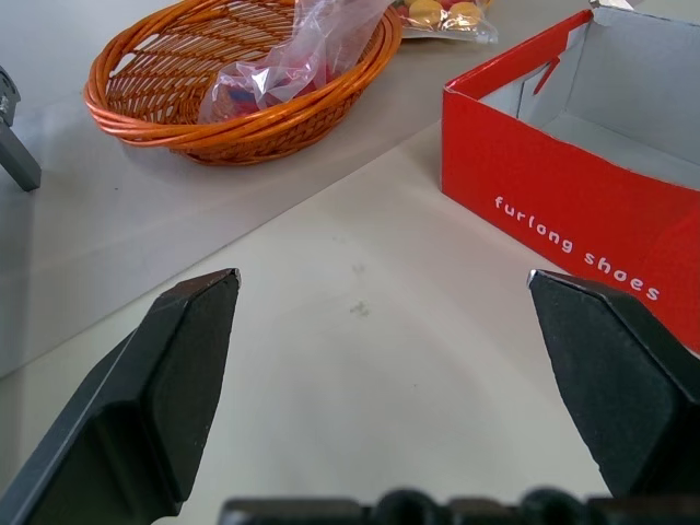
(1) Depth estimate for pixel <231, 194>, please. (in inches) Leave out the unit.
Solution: 13
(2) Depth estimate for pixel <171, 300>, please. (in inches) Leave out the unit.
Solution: 3
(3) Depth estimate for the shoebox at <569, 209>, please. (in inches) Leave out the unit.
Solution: 9
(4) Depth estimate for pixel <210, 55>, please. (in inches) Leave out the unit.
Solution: 17
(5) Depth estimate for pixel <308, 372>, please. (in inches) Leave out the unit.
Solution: 8
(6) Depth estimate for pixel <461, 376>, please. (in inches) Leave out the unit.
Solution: 8
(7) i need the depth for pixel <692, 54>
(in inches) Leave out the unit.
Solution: 10
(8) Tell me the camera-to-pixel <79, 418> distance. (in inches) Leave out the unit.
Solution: 2
